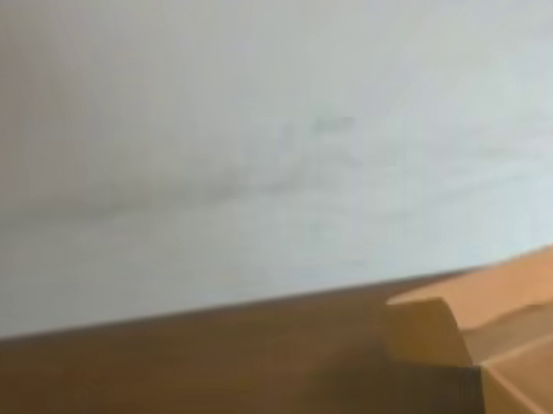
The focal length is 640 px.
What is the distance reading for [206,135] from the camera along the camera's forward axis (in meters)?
0.62

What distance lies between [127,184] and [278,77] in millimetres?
185

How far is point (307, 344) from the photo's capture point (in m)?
0.56

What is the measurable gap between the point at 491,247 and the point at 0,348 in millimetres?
522

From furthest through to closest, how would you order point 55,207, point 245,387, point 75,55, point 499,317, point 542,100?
1. point 55,207
2. point 75,55
3. point 542,100
4. point 245,387
5. point 499,317

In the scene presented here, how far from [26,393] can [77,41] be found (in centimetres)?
32.1

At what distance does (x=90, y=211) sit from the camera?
0.67m

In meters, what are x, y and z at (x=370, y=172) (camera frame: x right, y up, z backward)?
(0.092, 0.033, -0.608)

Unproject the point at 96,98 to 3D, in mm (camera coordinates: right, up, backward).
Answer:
(-165, 101, -625)

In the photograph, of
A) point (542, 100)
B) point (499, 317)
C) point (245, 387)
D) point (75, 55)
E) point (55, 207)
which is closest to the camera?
point (499, 317)

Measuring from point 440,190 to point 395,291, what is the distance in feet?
0.36

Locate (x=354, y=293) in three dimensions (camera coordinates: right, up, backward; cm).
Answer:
(8.0, -8.7, -63.0)

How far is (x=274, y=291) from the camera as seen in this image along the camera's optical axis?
0.67m

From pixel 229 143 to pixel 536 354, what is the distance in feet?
1.25

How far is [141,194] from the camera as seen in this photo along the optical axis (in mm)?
651

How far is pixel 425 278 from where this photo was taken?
0.62m

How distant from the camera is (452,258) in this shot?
62.4cm

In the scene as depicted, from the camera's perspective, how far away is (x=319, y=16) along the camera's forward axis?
1.870ft

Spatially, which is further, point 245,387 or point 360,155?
point 360,155

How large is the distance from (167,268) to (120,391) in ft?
0.48

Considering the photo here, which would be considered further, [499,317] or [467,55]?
[467,55]

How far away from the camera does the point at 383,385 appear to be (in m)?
0.47

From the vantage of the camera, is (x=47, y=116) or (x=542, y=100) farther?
(x=47, y=116)
